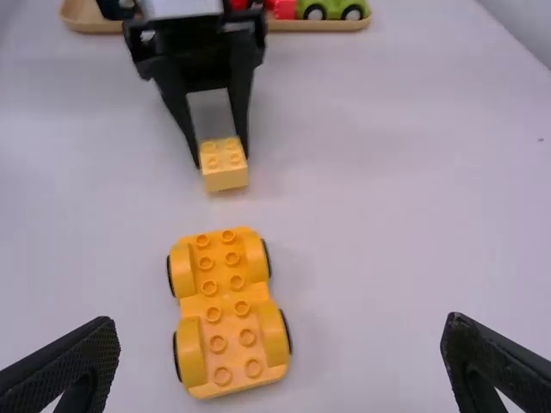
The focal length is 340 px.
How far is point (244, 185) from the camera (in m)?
0.25
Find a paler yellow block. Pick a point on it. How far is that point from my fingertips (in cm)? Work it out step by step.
Where the fingertips would meet: at (279, 334), depth ~ 9.5 cm
Paler yellow block: at (222, 159), depth ~ 24.7 cm
Ahead = object depth - fingertip depth = 24.7 - 9.5 = 15.2 cm
Right of the fingertips ~ -4.0 cm
Down from the fingertips ~ -7.2 cm
Distance = sqrt(ahead**2 + right**2 + down**2) = sqrt(15.2**2 + (-4.0)**2 + (-7.2)**2) = 17.3 cm
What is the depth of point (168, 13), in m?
0.18
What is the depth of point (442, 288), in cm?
22.9
